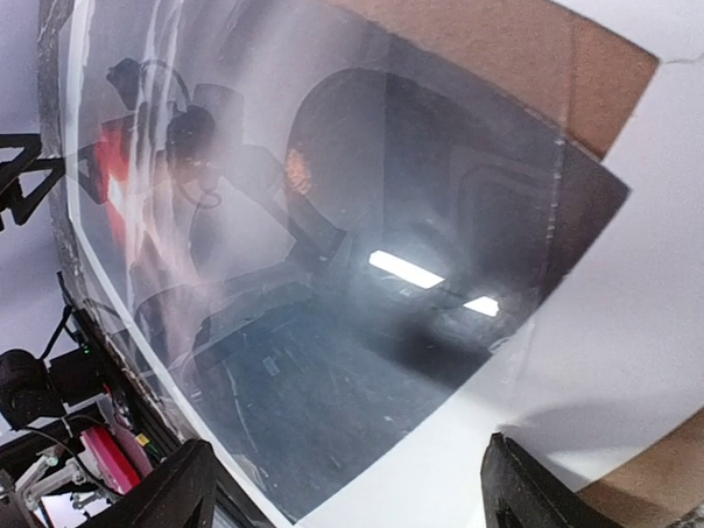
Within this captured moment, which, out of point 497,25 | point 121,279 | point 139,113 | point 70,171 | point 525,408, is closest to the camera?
point 497,25

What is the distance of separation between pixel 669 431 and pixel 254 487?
220 millimetres

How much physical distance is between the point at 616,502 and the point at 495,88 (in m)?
0.105

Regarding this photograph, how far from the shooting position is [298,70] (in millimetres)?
100

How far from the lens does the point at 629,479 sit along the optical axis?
0.072 meters

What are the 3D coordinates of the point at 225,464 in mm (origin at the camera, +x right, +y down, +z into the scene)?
(-82, 131, 230)

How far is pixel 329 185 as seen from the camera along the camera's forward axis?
0.106 meters

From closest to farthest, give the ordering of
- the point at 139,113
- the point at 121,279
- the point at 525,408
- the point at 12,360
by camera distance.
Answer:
the point at 525,408
the point at 139,113
the point at 121,279
the point at 12,360

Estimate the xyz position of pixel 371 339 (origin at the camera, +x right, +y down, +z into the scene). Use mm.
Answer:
(5, 22, 112)

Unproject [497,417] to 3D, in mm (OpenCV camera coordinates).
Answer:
(37, 39, 93)

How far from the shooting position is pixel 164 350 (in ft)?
0.756

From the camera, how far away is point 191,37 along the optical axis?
12.7 cm

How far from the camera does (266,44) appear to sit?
105mm

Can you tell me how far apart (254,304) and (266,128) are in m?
0.065

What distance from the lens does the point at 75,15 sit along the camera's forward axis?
0.708 ft

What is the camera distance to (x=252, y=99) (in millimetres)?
115

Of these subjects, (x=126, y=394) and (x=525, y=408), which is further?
(x=126, y=394)

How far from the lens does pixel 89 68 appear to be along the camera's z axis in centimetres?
20.9

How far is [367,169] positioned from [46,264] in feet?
2.074

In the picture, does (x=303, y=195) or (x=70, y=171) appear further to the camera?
(x=70, y=171)

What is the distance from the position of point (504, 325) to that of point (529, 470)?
3.3 centimetres

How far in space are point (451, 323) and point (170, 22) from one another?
0.515 feet
